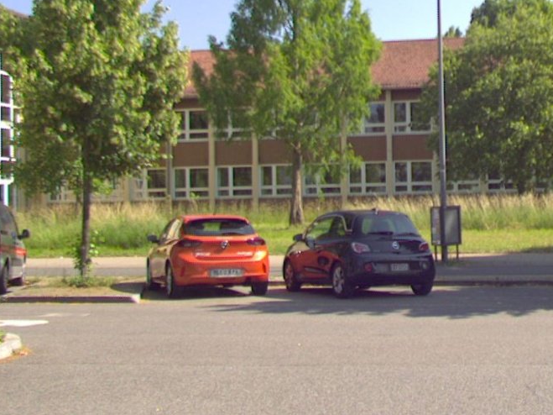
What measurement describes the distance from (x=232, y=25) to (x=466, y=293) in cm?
2259

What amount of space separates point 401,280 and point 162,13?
23.8ft

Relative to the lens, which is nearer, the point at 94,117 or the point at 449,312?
the point at 449,312

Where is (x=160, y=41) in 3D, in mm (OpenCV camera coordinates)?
(-2152, -3100, 16568)

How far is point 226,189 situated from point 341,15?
19.9 metres

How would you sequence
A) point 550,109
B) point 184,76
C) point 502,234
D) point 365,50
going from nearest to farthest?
point 184,76, point 502,234, point 550,109, point 365,50

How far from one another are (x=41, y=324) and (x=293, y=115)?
20.5 meters

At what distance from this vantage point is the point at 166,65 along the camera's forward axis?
649 inches

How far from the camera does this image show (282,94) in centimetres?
3052

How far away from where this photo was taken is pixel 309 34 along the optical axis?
31969mm

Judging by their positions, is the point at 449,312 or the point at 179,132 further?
the point at 179,132

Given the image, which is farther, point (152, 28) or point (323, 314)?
point (152, 28)

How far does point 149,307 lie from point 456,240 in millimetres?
8658

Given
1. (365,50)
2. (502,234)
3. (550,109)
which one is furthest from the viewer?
(365,50)

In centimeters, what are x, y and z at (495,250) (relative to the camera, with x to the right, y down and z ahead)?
(585, 113, 2178)

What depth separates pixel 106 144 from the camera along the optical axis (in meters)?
15.7

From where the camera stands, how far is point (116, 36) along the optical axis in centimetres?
1552

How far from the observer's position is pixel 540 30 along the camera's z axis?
33399 millimetres

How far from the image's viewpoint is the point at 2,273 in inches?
656

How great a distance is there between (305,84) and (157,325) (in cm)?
2435

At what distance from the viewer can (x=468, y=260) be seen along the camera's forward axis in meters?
20.6

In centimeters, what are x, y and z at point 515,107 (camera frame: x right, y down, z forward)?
(973, -395, 3299)

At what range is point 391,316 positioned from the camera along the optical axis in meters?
11.1
